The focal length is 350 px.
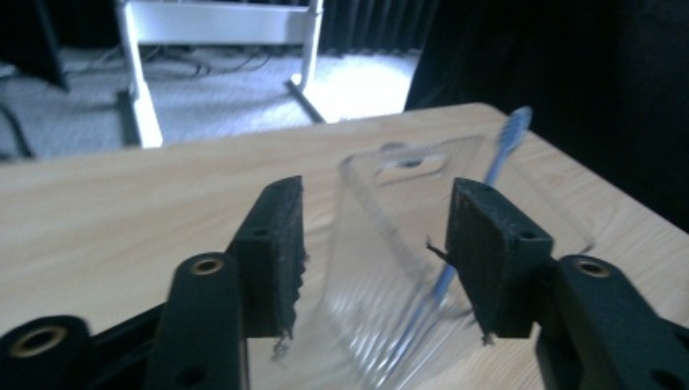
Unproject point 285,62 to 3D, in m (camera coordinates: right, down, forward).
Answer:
(-0.330, -0.758, 2.017)

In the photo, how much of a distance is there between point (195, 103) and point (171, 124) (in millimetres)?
193

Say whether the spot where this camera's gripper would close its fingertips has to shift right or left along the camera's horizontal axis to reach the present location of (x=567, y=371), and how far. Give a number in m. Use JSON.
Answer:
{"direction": "right", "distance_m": 0.029}

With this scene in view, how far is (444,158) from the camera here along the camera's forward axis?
217 mm

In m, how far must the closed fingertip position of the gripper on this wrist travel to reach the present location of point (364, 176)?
0.079

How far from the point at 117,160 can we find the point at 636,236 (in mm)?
526

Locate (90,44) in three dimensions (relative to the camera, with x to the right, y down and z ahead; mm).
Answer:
(-1158, -688, 1599)

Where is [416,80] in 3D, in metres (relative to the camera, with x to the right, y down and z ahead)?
(0.311, -0.479, 1.474)

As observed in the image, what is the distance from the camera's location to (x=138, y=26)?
125.4 centimetres

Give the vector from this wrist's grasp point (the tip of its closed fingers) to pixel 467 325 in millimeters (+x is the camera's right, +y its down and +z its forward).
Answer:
(42, 49, 37)

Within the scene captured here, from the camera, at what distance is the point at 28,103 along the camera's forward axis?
1303 mm

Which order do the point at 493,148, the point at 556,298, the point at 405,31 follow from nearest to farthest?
the point at 556,298 < the point at 493,148 < the point at 405,31

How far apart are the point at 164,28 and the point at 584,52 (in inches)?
57.88

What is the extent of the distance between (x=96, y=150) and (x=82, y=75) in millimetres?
570

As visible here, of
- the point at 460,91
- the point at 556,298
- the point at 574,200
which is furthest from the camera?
the point at 460,91

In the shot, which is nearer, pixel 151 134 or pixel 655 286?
pixel 655 286

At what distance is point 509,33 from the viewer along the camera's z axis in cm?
131.0

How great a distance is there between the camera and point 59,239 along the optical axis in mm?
241

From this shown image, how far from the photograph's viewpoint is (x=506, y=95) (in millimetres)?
1400

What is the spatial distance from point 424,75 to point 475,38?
23.0 cm

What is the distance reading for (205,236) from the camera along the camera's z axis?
0.877ft

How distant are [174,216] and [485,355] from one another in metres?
0.249

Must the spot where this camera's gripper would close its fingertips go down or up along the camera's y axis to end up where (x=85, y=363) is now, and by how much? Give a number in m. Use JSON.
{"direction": "down", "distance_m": 0.018}

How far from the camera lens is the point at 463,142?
21.8 centimetres

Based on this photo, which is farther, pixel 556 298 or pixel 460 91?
pixel 460 91

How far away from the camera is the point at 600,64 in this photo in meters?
1.114

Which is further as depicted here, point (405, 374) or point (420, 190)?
point (420, 190)
